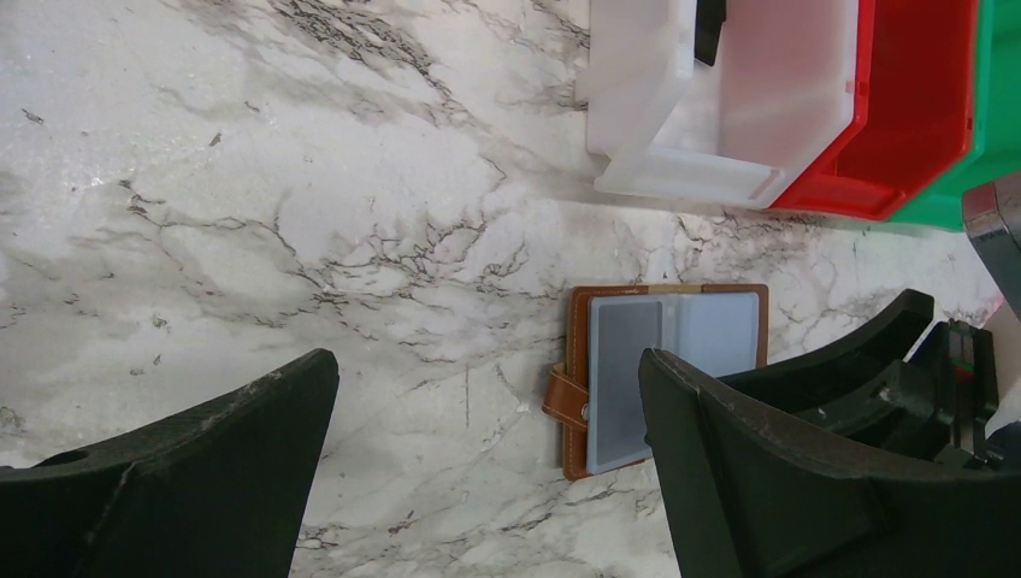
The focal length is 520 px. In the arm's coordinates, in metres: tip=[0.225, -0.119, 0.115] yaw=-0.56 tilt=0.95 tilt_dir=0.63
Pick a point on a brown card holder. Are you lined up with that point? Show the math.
Brown card holder: at (565, 402)
Where the gripper would land, going straight down: (395, 332)
Gap right in the picture ≈ 0.081 m
Gap up in the picture ≈ -0.037 m
Picture right, in the arm's axes = (cos(yaw), sin(yaw)) = (cos(-0.56), sin(-0.56)) = (0.847, -0.531)
Picture up, in the arm's axes = (-sin(yaw), cos(yaw)) = (0.531, 0.847)
Move = gap right · picture right + gap up · picture up = 0.081 · (0.847, -0.531) + (-0.037) · (0.531, 0.847) = (0.049, -0.074) m
Target = tip + move = (0.225, -0.119) + (0.049, -0.074) = (0.274, -0.193) m
Distance to move = √(0.049² + (-0.074)²) = 0.089 m
Lined up (within 0.02 m)? 0.089 ≥ 0.02, so no
